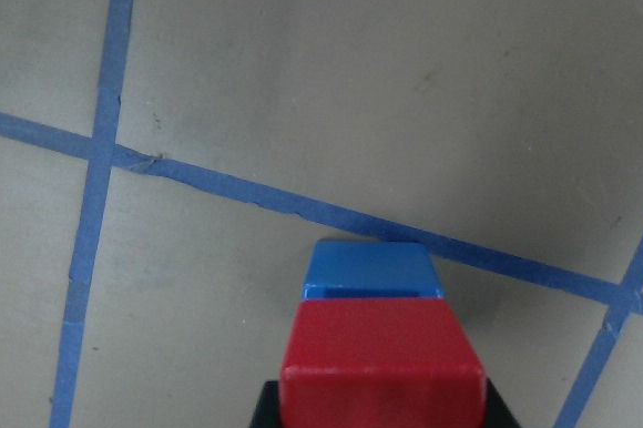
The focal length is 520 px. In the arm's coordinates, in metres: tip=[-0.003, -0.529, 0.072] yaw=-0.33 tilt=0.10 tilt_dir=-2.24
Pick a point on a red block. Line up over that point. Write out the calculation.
Red block: pixel (383, 375)
Where the gripper would land: (375, 406)
Offset right in the image ≈ 0.001 m
Offset up in the image ≈ 0.025 m
Image right, in the arm's axes = (cos(yaw), sin(yaw)) = (cos(-0.33), sin(-0.33)) = (0.946, -0.324)
Image up, in the arm's axes = (-sin(yaw), cos(yaw)) = (0.324, 0.946)
Move = offset right × image right + offset up × image up = 0.001 × (0.946, -0.324) + 0.025 × (0.324, 0.946) = (0.009, 0.023) m
Goal = tip + move = (-0.003, -0.529) + (0.009, 0.023) = (0.006, -0.506) m
Length of the move = √(0.009² + 0.023²) = 0.025 m
Lined up already (within 0.02 m)? 0.025 ≥ 0.02, so no
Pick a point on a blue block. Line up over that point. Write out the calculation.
Blue block: pixel (348, 269)
Where the gripper would land: (375, 406)
Offset right in the image ≈ -0.009 m
Offset up in the image ≈ 0.032 m
Image right, in the arm's axes = (cos(yaw), sin(yaw)) = (cos(-0.33), sin(-0.33)) = (0.946, -0.324)
Image up, in the arm's axes = (-sin(yaw), cos(yaw)) = (0.324, 0.946)
Move = offset right × image right + offset up × image up = -0.009 × (0.946, -0.324) + 0.032 × (0.324, 0.946) = (0.002, 0.033) m
Goal = tip + move = (-0.003, -0.529) + (0.002, 0.033) = (-0.001, -0.496) m
Length of the move = √(0.002² + 0.033²) = 0.033 m
Lined up already (within 0.02 m)? 0.033 ≥ 0.02, so no
